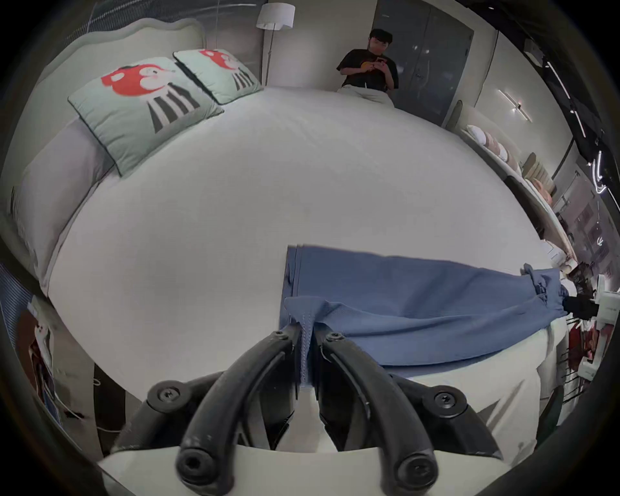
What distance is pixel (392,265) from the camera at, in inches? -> Roughly 7.7 inches.
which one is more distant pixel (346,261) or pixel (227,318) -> Pixel (346,261).
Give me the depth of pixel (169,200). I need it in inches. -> Roughly 8.8 inches.
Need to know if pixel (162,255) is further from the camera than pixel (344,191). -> Nope.
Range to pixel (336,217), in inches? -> Roughly 9.3 inches.
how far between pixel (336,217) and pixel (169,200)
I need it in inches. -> Roughly 10.0 inches.
